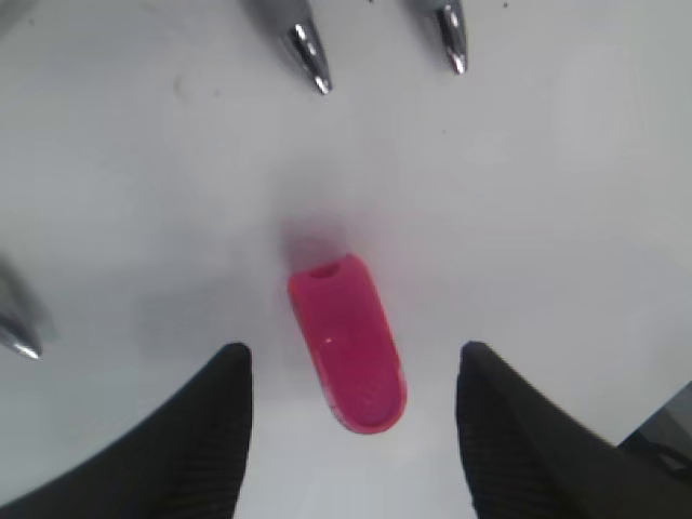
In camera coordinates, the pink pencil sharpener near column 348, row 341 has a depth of 12 cm.
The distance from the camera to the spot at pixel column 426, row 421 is 17 cm.
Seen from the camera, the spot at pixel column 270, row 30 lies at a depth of 12 cm.
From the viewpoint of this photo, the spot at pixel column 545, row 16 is 14 cm away.
